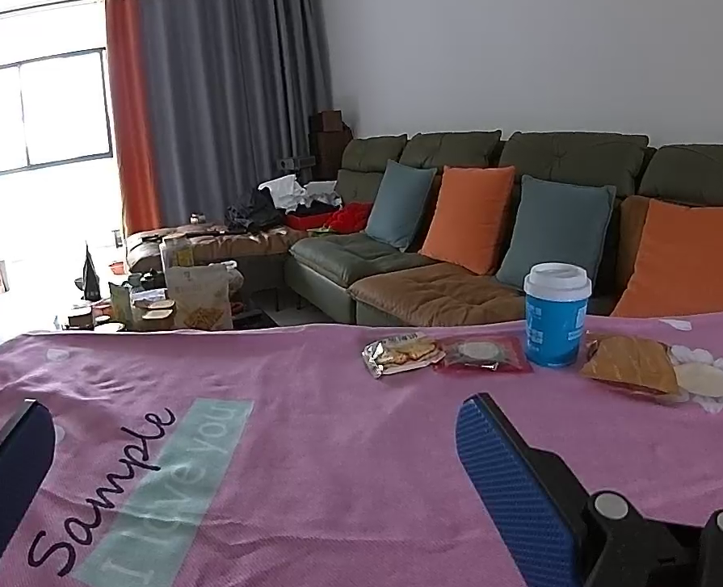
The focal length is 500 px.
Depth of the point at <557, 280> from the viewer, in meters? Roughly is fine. 0.4 metres
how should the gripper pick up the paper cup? grip it gently around the sides and keep it upright, so it doesn't get crushed or spill.
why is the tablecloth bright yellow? it's not yellow, it's pinkish purple
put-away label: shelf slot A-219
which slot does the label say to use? the label says slot A-219.
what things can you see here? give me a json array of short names ["sofa", "cushions", "curtains", "window", "cup with lid", "snack packets", "tablecloth", "gripper fingers"]
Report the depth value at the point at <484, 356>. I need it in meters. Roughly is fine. 0.4 metres
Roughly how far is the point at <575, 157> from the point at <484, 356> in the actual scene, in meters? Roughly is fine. 1.4 metres
